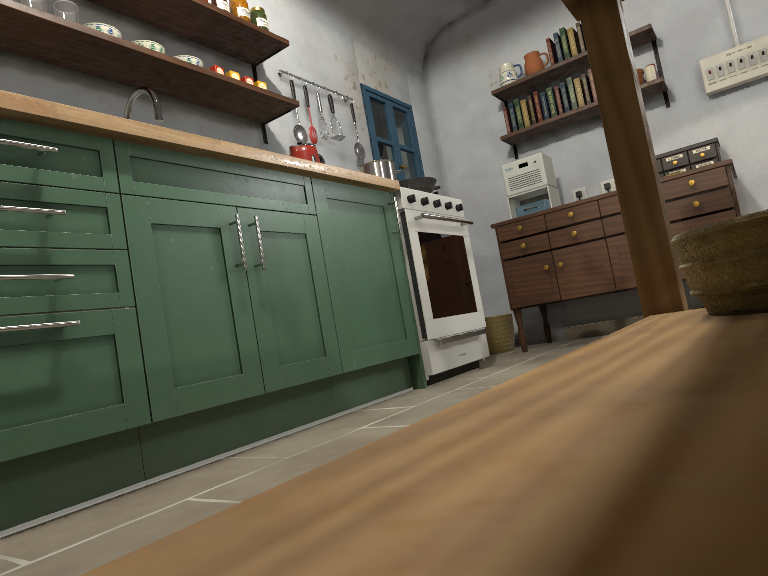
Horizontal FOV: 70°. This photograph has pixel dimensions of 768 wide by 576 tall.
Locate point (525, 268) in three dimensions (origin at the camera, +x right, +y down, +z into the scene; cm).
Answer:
(83.5, -11.5, 320.9)

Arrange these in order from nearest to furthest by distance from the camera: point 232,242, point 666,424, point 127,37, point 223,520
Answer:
point 223,520 < point 666,424 < point 232,242 < point 127,37

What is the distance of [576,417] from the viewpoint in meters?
0.229

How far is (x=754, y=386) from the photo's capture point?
0.229m

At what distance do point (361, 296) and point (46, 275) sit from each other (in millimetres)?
1139

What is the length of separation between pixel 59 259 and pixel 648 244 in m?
1.198

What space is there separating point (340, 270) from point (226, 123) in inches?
39.20

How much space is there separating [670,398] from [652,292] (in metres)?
0.709

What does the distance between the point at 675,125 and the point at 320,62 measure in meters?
2.131

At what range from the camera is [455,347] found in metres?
2.542

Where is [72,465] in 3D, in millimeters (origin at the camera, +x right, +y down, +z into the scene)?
(-697, 397, 1215)

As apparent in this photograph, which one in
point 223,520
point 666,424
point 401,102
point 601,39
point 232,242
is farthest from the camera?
point 401,102

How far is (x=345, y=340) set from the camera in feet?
6.418

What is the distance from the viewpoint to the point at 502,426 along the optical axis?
0.777 feet

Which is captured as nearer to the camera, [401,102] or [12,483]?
[12,483]

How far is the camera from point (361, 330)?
2055mm

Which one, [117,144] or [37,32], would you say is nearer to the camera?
[117,144]

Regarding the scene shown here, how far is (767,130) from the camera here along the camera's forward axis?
2.979 metres

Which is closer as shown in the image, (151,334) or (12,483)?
(12,483)

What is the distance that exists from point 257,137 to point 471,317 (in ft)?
4.487

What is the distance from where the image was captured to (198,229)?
5.051ft

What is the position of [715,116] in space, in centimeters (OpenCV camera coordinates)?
(190.0, -98.3, 311.4)

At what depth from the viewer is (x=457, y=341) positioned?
256.9cm
